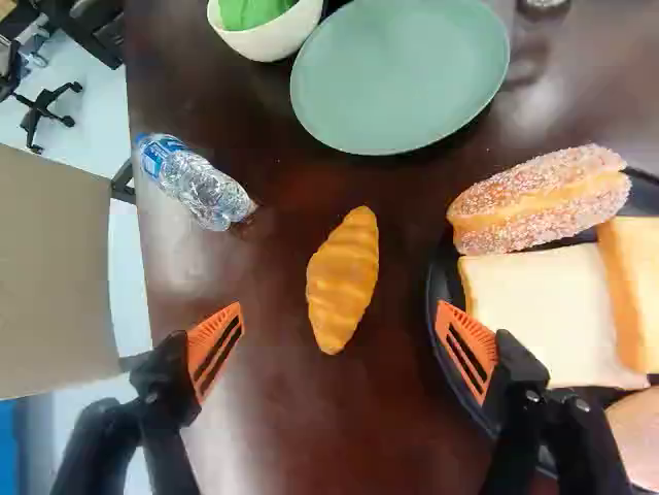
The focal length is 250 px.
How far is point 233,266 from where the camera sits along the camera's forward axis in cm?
28.9

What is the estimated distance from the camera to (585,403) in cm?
9.8

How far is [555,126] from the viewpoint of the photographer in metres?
0.24

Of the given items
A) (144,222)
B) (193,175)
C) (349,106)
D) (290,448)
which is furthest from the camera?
(144,222)

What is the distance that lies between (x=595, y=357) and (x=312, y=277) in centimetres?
22.2

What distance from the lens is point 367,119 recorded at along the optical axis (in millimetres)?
287

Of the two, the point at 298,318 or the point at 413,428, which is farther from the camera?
the point at 298,318

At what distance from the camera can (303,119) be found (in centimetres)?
29.9

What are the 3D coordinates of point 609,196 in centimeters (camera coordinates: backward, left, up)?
(-16.6, -18.8, 4.2)

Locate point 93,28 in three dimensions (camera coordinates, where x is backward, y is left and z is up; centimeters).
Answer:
(-147.9, 159.0, 146.9)

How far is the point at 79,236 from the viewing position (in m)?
0.49

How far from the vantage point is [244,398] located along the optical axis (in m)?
0.25

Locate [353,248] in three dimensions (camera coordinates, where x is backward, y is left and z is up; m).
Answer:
(-0.220, -0.012, 0.008)

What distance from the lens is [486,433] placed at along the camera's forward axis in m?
0.20

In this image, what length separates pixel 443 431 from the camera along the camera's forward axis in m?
0.20

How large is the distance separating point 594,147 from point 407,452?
277mm

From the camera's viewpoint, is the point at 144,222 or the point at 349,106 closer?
the point at 349,106

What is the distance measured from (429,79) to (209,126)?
0.30 meters

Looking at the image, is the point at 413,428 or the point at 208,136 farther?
the point at 208,136

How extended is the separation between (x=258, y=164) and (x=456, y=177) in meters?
0.24

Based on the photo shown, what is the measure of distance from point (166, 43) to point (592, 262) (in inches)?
27.34

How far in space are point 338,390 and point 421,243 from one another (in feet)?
0.53

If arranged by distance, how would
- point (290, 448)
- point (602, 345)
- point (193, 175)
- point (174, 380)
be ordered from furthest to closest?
point (193, 175)
point (290, 448)
point (602, 345)
point (174, 380)
